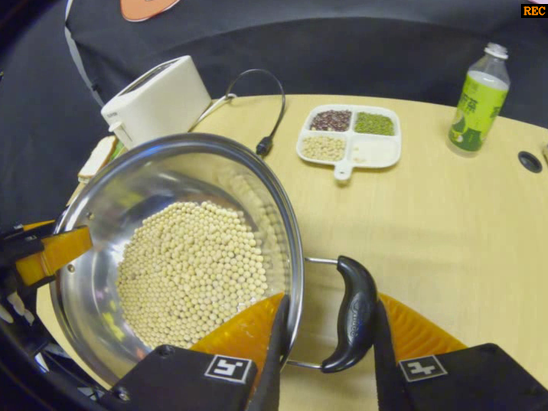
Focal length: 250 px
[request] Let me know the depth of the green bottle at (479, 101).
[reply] 21.4 centimeters
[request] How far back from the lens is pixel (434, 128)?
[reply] 35.6 centimeters
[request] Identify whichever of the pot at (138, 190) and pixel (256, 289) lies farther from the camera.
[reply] The pot at (138, 190)
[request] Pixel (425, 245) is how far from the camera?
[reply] 24.9 centimeters
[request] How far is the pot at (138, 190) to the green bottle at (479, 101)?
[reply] 44.5 centimeters
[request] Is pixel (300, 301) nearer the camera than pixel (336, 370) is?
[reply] No
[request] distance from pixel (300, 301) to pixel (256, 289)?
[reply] 8.2 centimeters
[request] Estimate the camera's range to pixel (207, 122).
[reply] 51.5 centimeters
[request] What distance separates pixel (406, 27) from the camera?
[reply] 33.8 centimeters
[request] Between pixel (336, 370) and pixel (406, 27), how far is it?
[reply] 63.4 centimeters
